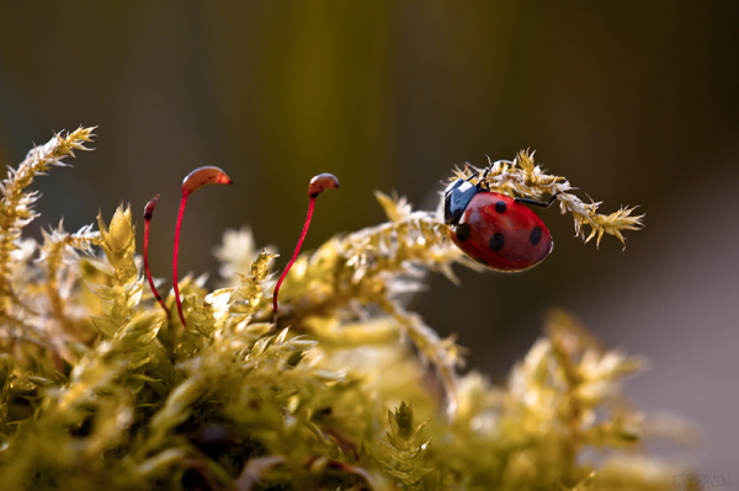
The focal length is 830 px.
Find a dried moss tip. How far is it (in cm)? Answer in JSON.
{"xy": [547, 187], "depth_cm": 4.8}
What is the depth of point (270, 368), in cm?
4.4
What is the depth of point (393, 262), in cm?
5.6
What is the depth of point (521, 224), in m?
0.051
